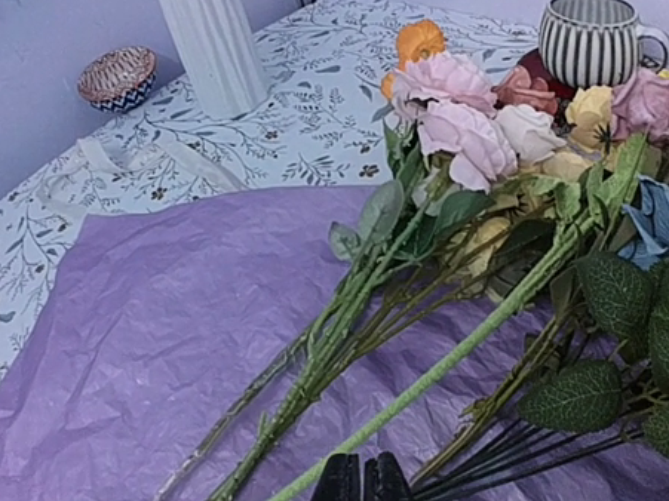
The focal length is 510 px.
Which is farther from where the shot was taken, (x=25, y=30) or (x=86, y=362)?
(x=25, y=30)

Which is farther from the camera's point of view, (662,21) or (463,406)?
(662,21)

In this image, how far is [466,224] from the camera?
29.9 centimetres

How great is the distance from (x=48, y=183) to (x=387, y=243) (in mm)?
471

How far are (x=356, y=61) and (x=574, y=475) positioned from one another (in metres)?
0.50

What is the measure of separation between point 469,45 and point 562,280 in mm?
399

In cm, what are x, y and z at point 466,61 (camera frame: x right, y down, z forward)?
(8.6, -12.3, 30.6)

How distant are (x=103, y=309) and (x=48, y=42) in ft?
1.42

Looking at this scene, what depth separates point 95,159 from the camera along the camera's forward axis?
0.55 m

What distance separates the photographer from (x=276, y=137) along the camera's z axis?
1.606 feet

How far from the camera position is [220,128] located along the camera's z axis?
0.53 metres

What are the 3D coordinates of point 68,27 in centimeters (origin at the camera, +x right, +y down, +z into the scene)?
(-36.8, -29.8, 58.0)

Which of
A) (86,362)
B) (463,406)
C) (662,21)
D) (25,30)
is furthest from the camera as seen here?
(25,30)

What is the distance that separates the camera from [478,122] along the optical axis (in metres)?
0.28

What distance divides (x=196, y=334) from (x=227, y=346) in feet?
0.09

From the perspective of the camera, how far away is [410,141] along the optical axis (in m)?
0.32

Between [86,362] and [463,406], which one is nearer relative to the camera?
[463,406]

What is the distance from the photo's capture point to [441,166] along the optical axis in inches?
11.47

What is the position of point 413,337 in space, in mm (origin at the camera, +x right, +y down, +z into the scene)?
(47, 53, 300)

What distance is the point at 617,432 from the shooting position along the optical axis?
0.22 metres

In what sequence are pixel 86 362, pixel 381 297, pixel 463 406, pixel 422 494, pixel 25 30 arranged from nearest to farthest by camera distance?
pixel 422 494 → pixel 463 406 → pixel 381 297 → pixel 86 362 → pixel 25 30

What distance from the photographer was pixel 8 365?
35.8 centimetres

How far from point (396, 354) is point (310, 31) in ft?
1.74
